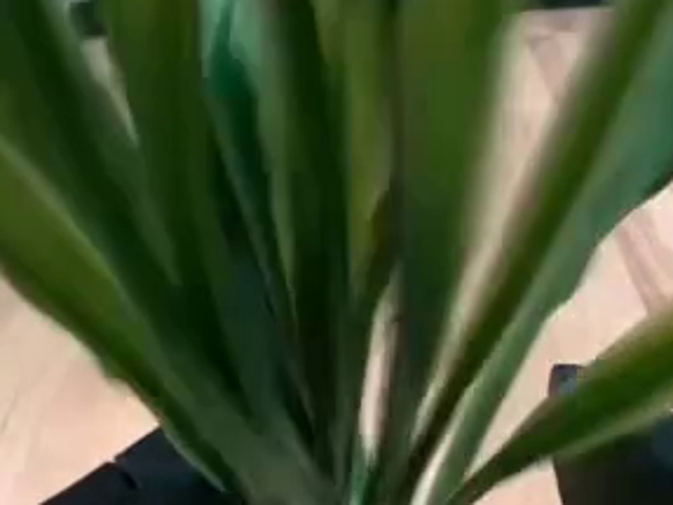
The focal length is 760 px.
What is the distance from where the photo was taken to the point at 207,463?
2.84 inches

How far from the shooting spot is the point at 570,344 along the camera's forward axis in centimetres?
36.0

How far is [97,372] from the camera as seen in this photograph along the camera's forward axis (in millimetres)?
366

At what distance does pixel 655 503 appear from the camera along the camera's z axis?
0.243ft

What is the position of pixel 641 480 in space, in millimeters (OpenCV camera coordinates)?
(31, 23, 76)

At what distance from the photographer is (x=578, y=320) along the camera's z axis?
1.226ft

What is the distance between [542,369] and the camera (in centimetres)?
34.8

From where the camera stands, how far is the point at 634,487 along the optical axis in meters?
0.078

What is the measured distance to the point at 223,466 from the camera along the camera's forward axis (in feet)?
0.239

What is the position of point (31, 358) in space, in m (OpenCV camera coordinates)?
(-0.153, 0.053, 0.376)

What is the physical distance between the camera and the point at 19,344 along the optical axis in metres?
0.385
